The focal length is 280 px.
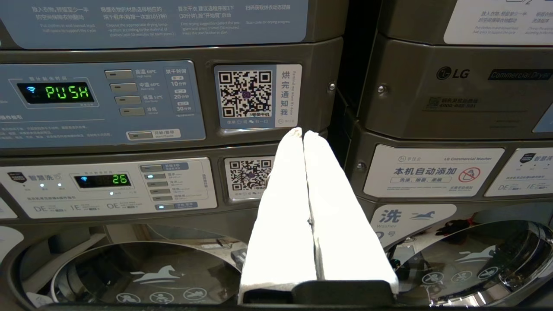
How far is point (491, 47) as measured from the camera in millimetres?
317

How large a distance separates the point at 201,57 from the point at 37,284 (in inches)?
23.98

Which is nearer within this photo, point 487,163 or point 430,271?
point 487,163

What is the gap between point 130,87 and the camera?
31.1 cm

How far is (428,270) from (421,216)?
0.818 feet

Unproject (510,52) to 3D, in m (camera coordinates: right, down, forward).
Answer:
(0.265, -0.121, 0.321)

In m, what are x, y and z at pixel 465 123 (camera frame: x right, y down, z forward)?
(0.256, -0.048, 0.384)

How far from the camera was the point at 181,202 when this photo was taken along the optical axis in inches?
17.15

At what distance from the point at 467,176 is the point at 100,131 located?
534 millimetres

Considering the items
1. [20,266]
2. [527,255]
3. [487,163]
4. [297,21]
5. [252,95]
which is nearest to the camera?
[297,21]

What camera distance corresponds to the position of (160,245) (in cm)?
54.8

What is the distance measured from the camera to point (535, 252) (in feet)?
2.194

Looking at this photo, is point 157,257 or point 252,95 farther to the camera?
point 157,257

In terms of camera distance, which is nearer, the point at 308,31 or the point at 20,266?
the point at 308,31

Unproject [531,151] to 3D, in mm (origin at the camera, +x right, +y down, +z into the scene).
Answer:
(383, -11, 425)

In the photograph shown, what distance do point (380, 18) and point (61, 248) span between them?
644mm

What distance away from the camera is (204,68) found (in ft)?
1.013

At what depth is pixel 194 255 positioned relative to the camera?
571 millimetres

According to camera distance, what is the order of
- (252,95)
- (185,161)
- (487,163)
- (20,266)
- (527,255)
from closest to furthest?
(252,95) < (185,161) < (487,163) < (20,266) < (527,255)

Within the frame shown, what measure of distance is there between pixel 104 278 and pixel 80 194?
0.278 metres

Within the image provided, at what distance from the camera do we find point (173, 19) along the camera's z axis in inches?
10.79

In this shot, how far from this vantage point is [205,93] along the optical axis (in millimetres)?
329

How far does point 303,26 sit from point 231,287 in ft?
1.888
